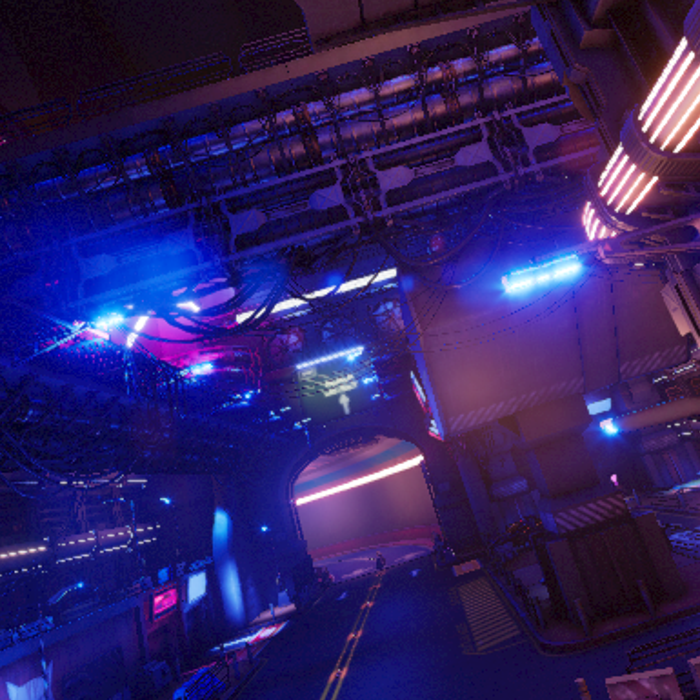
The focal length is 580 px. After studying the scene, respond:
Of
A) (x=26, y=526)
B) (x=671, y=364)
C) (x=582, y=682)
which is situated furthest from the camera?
(x=26, y=526)

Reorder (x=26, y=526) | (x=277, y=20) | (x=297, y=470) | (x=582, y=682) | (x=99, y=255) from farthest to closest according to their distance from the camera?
(x=277, y=20)
(x=297, y=470)
(x=26, y=526)
(x=99, y=255)
(x=582, y=682)

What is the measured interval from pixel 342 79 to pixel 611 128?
1174cm

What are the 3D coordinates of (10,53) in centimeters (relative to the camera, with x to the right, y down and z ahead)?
(-4198, -3692, 7027)

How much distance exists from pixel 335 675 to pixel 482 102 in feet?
75.9

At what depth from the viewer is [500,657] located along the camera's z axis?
69.3 ft

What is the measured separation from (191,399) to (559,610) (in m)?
17.8

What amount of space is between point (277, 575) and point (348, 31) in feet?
158

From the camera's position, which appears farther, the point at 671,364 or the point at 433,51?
the point at 671,364

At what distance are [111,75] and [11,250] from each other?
57182mm

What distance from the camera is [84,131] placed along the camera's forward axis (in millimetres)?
17759

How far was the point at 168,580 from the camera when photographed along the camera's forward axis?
38.8 m

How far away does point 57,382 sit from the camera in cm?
1924

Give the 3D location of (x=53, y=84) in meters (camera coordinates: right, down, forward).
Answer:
(-33.88, -30.66, 65.27)

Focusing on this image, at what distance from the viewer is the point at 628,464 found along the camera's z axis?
164ft

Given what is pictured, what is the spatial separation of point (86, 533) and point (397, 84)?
118 ft

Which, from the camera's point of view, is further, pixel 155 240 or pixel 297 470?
pixel 297 470

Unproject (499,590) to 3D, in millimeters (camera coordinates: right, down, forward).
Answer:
(7766, 12128, 31221)

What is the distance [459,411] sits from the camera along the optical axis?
74.5 ft

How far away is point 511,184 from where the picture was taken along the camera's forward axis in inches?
733

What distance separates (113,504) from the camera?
153 feet

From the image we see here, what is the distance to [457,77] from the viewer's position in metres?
18.0

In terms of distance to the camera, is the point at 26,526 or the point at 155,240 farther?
the point at 26,526
